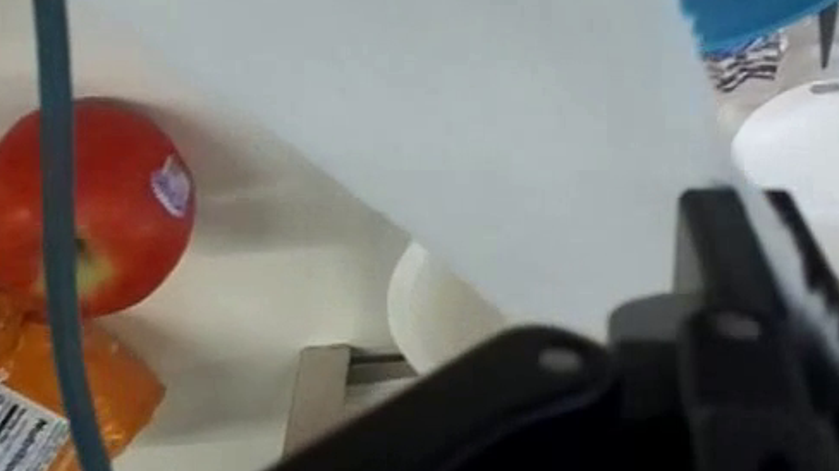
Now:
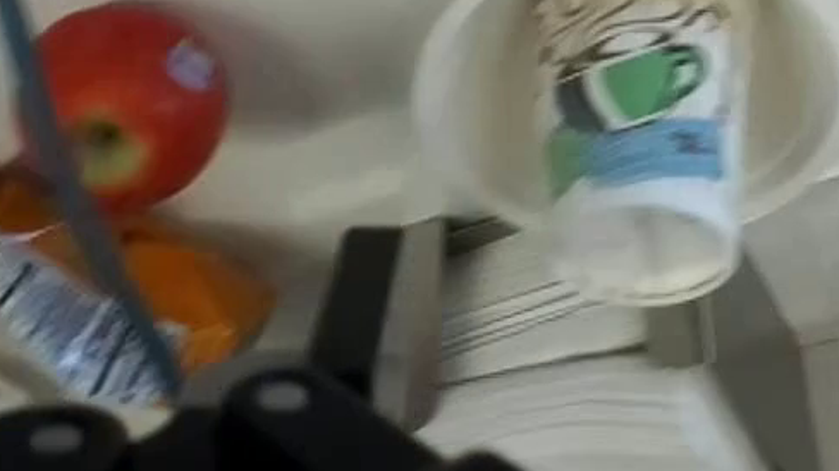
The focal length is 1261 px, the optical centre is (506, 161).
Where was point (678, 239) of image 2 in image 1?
hidden
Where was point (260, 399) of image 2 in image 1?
on the gripper
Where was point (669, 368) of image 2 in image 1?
out of view
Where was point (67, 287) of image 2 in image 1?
out of view
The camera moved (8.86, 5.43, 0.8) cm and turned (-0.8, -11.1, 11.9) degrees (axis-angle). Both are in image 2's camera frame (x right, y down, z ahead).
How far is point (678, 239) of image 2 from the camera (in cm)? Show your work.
Match in image 1: hidden, so can't triangulate
Estimated depth: about 39.4 cm
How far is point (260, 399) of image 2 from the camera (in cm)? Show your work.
Match in image 1: it moves with the camera, so can't triangulate
Estimated depth: about 11.5 cm
